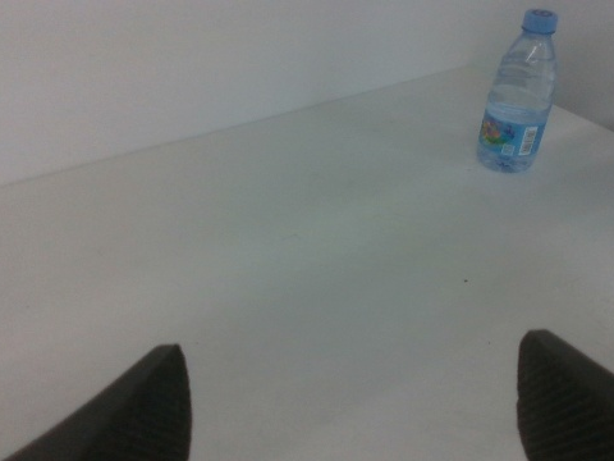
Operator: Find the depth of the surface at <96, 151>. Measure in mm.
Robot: 617 mm
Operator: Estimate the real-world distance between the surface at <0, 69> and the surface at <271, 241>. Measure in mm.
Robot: 276 mm
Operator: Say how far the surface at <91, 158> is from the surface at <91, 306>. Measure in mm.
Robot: 215 mm
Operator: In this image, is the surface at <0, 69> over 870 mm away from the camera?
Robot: No
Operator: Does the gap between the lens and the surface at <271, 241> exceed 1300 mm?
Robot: No
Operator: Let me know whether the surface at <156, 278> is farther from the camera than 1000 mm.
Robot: No
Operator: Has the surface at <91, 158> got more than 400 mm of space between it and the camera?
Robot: Yes
